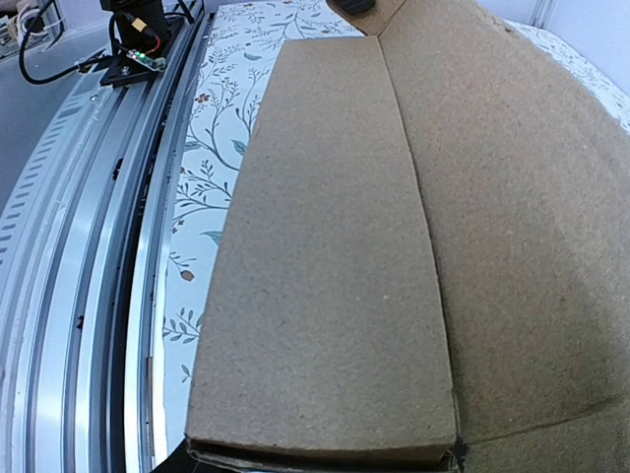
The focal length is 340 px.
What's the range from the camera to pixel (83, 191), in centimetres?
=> 21.1
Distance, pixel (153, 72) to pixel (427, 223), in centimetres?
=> 34.5
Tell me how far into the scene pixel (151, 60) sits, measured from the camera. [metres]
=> 0.303
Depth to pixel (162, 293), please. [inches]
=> 6.9
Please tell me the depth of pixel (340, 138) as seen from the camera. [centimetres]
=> 10.2
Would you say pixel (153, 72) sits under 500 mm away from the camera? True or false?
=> true
